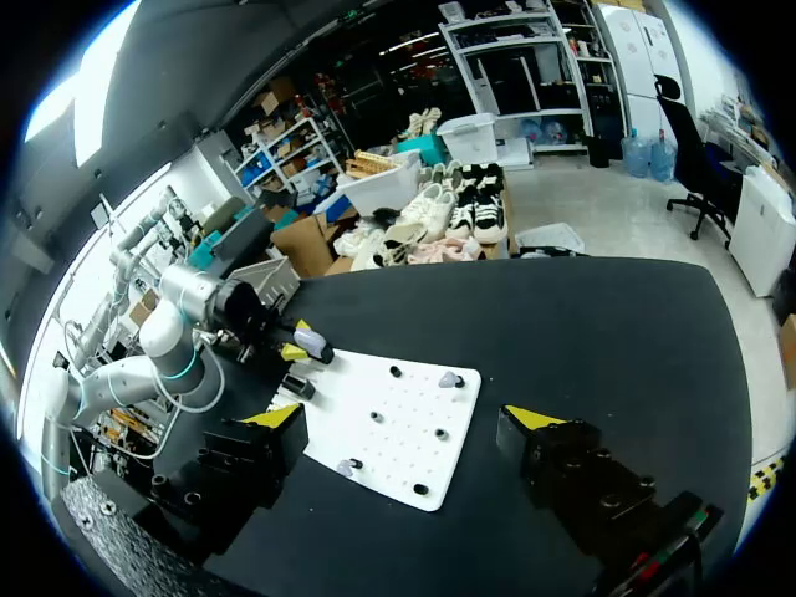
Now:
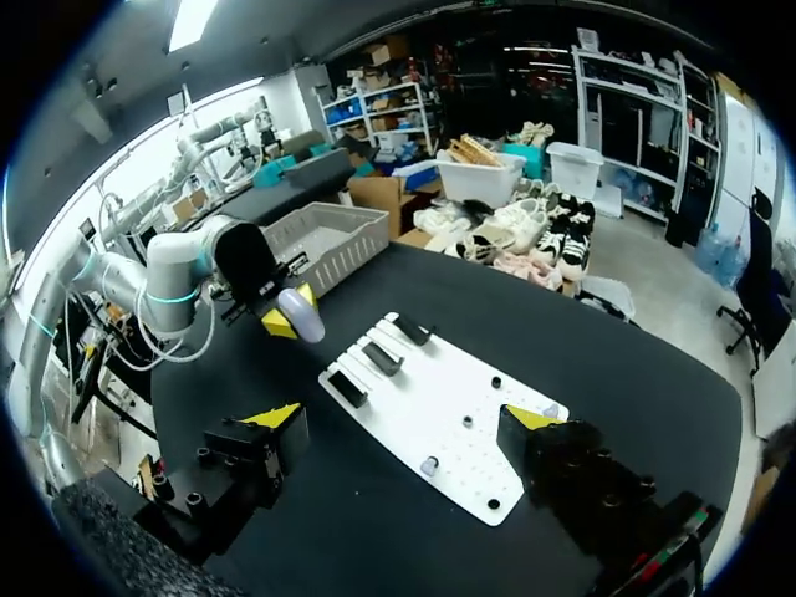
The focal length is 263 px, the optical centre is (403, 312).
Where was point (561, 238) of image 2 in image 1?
[470, 208]
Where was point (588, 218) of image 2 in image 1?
[495, 178]
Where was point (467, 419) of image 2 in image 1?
[379, 416]
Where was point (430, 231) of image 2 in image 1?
[351, 254]
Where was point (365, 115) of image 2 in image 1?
[274, 165]
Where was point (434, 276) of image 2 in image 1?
[338, 297]
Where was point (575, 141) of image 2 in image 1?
[472, 112]
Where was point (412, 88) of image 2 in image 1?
[307, 124]
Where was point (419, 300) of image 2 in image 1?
[331, 324]
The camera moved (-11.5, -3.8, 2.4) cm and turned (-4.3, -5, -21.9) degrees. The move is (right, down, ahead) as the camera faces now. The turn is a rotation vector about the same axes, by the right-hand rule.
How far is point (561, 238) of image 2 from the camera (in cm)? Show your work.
Match in image 1: (470, 208)
Lens distortion: too large to triangulate
Depth by eye: about 76.8 cm
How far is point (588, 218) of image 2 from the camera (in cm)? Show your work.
Match in image 1: (495, 178)
Lens distortion: too large to triangulate
Depth by eye: about 86.1 cm
